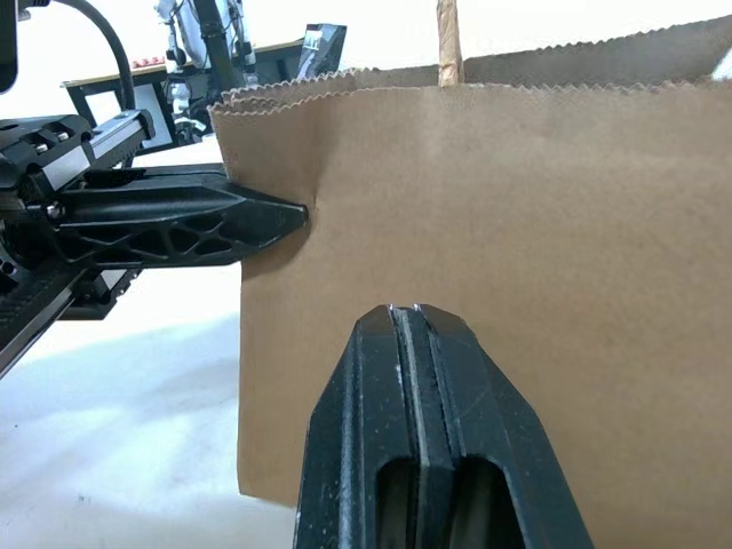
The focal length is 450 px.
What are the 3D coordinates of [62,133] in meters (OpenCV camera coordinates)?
(-0.089, -0.043, 0.132)

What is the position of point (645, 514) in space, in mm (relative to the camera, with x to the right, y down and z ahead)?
(63, 53, 100)

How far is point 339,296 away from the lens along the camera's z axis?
0.123 m

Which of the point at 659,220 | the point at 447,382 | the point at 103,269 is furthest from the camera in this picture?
the point at 103,269

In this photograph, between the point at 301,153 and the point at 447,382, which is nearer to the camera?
the point at 447,382

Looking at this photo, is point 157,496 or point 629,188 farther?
point 157,496

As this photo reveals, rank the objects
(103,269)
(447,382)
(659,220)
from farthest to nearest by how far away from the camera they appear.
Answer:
(103,269), (659,220), (447,382)

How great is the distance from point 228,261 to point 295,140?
0.040 metres

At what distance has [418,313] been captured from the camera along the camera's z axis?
8.4cm

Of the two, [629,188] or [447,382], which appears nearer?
[447,382]

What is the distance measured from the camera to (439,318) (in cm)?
8.2

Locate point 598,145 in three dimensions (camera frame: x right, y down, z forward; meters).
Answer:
(0.050, -0.028, 0.095)

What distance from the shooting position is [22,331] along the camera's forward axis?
118 millimetres

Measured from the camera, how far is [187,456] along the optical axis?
192 mm

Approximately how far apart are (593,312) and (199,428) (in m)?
0.175

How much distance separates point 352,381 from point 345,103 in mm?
76

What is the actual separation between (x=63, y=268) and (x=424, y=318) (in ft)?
0.363

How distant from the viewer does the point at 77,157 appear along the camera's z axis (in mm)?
133

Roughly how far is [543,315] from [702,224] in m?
0.036

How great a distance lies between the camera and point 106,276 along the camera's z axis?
0.462 ft

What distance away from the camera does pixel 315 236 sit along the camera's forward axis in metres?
0.126

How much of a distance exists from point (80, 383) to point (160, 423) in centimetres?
6.8

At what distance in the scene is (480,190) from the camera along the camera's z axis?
10.4cm
